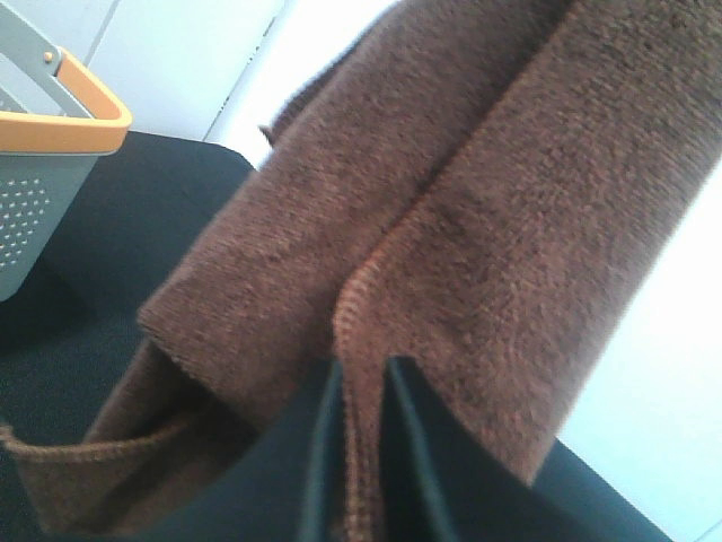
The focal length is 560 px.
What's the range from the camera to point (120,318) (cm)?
approx. 56.3 cm
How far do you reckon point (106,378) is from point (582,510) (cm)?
approx. 69.0 cm
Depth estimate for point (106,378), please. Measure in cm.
approx. 49.1 cm
